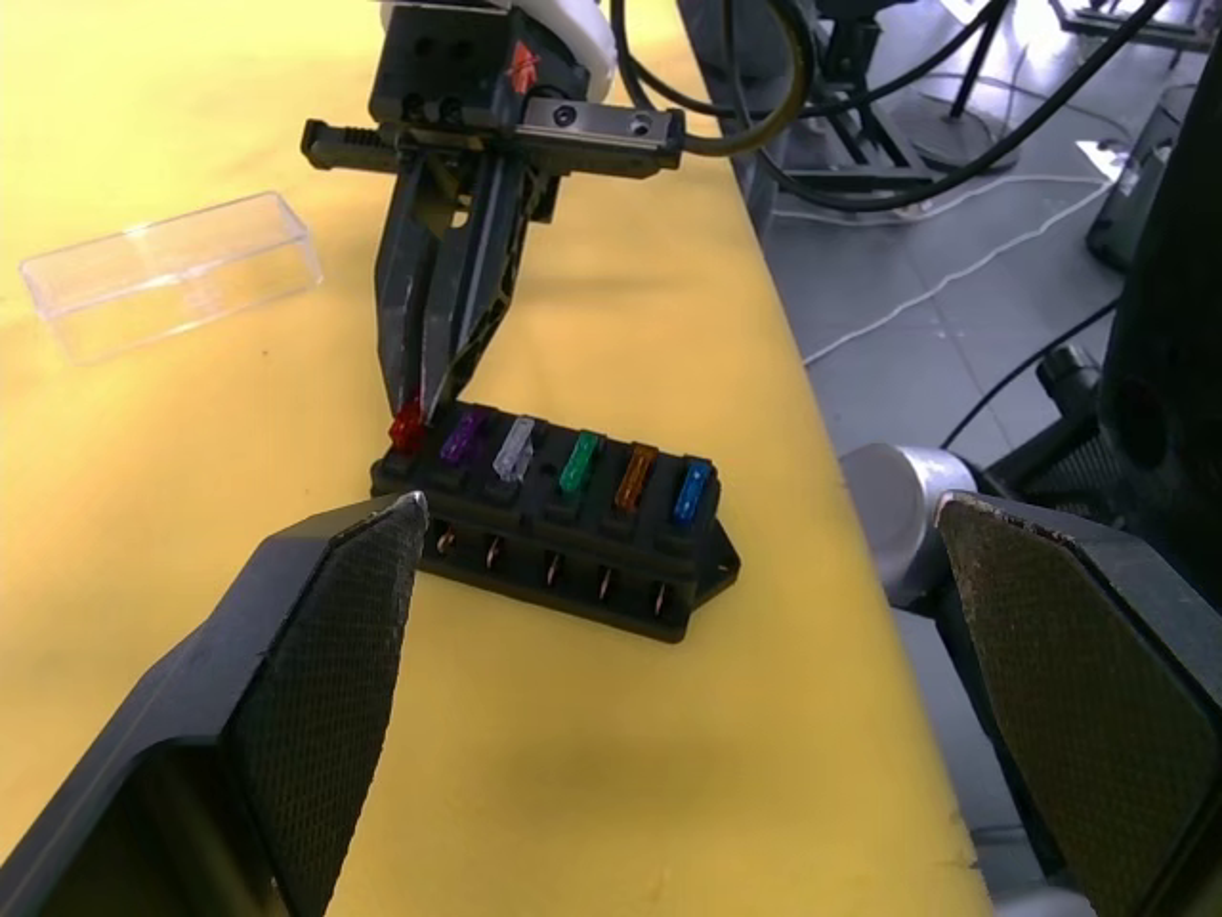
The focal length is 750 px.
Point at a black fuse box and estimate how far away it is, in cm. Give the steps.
Position in the image: (634, 572)
Opposite edges: (372, 472), (739, 564)
Span in pixels = sqrt((739 - 372)**2 + (564 - 472)**2) = 378 px
Actual span ~ 10.5 cm
Distance = focal length * actual span / span in pixels = 750 * 10.5 / 378 = 20.8 cm
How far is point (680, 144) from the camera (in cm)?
19.8
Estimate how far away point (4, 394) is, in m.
0.254
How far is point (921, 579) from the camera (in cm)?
40.5
